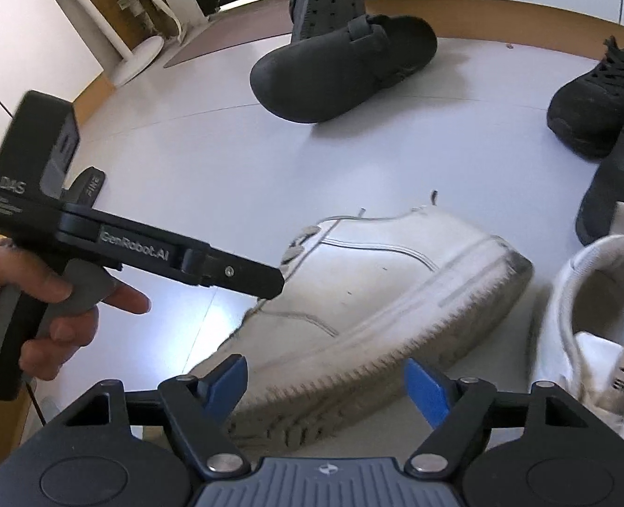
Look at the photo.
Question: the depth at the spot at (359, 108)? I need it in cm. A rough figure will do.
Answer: Roughly 46 centimetres.

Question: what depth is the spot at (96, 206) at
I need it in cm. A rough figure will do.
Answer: Roughly 58 centimetres.

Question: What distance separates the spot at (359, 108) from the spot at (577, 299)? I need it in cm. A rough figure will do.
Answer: Roughly 39 centimetres.

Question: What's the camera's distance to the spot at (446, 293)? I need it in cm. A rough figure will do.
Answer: Roughly 19 centimetres.

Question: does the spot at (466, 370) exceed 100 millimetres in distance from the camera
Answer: Yes.

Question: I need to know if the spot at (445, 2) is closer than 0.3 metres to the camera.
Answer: No.

